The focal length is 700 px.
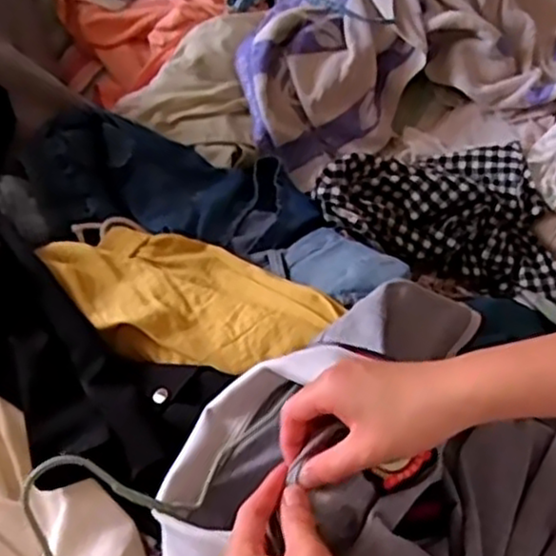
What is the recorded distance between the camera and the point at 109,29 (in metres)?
1.019

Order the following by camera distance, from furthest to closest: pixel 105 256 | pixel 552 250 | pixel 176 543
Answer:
pixel 552 250
pixel 105 256
pixel 176 543

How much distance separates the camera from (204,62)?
0.891 meters

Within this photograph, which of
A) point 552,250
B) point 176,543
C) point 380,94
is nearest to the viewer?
point 176,543

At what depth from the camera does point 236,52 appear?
0.906 metres

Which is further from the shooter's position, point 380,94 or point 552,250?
point 380,94

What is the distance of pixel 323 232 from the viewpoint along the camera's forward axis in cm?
71.3

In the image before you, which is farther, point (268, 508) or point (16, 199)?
point (16, 199)

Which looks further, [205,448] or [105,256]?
[105,256]

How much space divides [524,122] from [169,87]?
1.562 feet

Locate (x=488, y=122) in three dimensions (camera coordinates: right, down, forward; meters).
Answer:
(0.297, -0.219, 0.953)

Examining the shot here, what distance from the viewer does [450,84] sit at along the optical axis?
948 mm

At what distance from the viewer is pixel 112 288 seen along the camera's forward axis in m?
0.662

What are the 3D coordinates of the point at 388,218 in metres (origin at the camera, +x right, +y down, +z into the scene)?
(0.133, -0.071, 0.819)

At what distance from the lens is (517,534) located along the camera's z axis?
52.1 cm

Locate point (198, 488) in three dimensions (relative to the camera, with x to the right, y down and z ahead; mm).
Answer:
(-55, 151, 521)

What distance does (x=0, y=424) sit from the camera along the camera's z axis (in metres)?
0.605

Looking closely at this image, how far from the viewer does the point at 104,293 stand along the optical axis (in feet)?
2.156

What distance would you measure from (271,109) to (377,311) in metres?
0.434

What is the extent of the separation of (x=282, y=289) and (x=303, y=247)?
3.06 inches

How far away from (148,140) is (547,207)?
485 mm

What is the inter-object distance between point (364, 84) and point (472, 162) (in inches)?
6.88

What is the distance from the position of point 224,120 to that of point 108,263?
0.946ft
